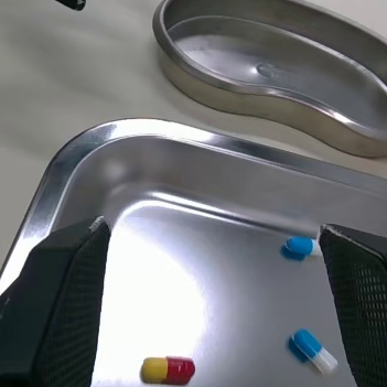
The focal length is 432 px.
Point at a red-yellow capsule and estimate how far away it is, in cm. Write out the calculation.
Position in the image: (166, 369)
Edges: (140, 371), (194, 371)
Apparent size = 194 - 140 = 54 px
Actual size: about 1.9 cm
Depth = focal length * actual size / apparent size = 432 * 1.9 / 54 = 15.2 cm
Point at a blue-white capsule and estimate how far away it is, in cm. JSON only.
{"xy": [311, 346], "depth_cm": 17.4}
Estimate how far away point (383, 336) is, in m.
0.072
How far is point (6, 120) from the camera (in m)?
0.210
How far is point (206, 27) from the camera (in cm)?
28.9
